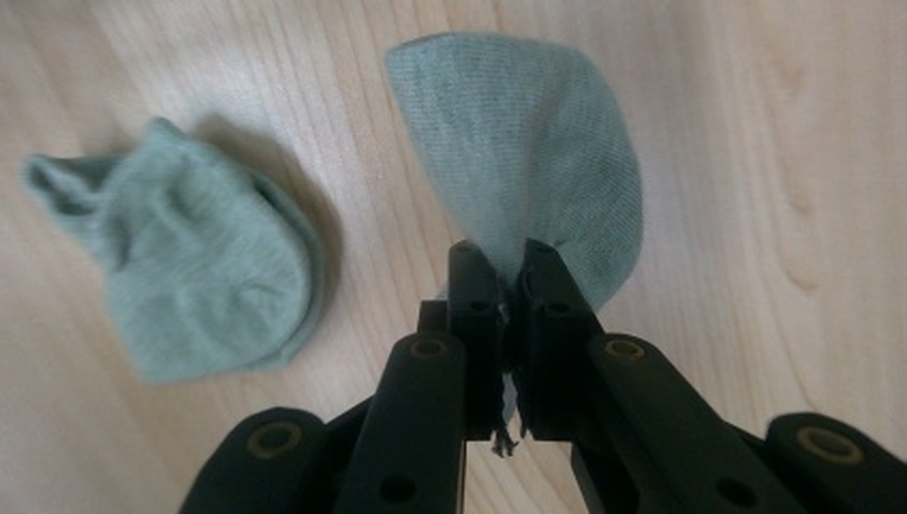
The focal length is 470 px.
> What gripper opening do I need for the grey-green sock near (200, 238)?
2.4 inches
